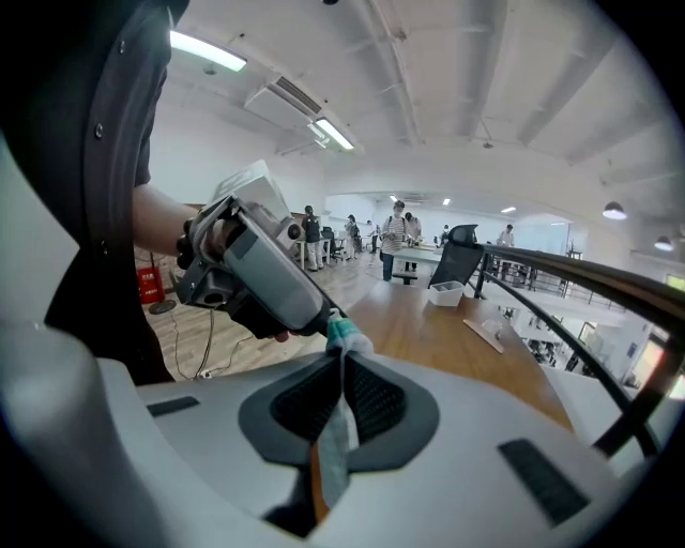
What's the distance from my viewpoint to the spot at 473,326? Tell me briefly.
It's about 43.0 cm away.
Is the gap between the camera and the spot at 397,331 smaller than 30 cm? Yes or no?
No.
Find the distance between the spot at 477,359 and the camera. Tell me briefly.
It's 29.5 cm away.
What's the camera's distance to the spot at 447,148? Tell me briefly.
I'd say 289.1 cm.
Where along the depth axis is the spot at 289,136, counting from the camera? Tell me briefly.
It's roughly 309.1 cm from the lens.
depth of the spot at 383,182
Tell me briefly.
Approximately 385.5 cm.
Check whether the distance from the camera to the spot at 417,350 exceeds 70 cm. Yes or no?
No.
